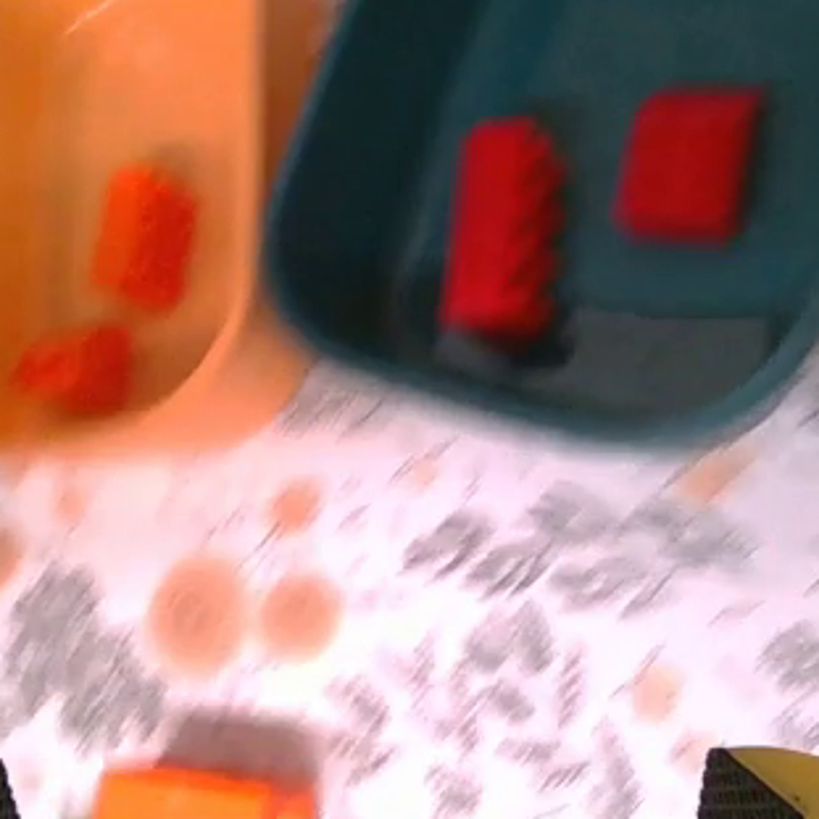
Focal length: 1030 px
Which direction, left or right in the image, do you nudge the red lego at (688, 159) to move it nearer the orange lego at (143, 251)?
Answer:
left
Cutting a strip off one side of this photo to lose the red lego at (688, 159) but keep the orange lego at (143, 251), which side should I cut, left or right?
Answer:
right
